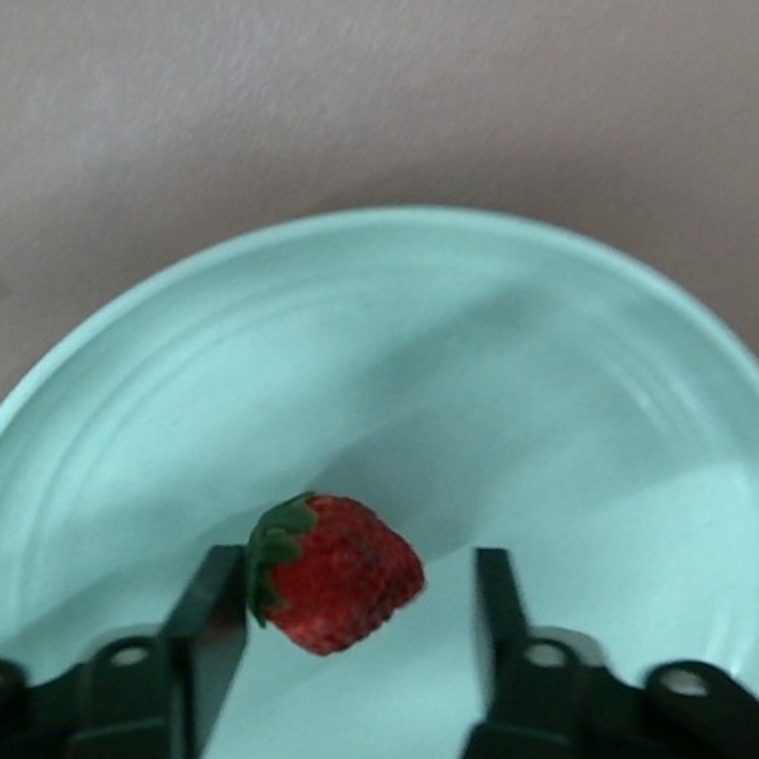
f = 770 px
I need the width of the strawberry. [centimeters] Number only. 3.1
